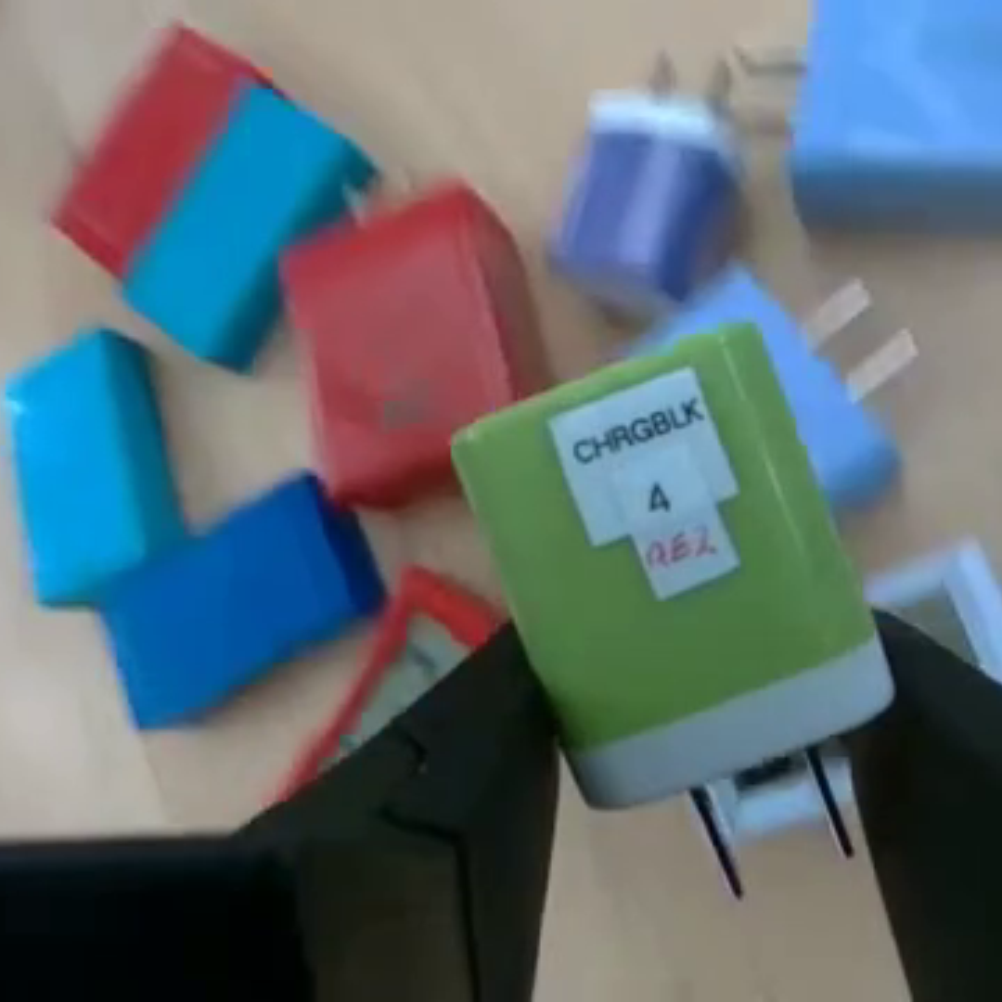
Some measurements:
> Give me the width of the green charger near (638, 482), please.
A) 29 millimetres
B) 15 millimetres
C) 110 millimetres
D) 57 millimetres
A)
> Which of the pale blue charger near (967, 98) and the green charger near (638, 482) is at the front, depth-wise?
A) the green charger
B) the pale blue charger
A)
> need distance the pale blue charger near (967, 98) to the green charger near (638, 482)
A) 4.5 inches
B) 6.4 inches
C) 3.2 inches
A)
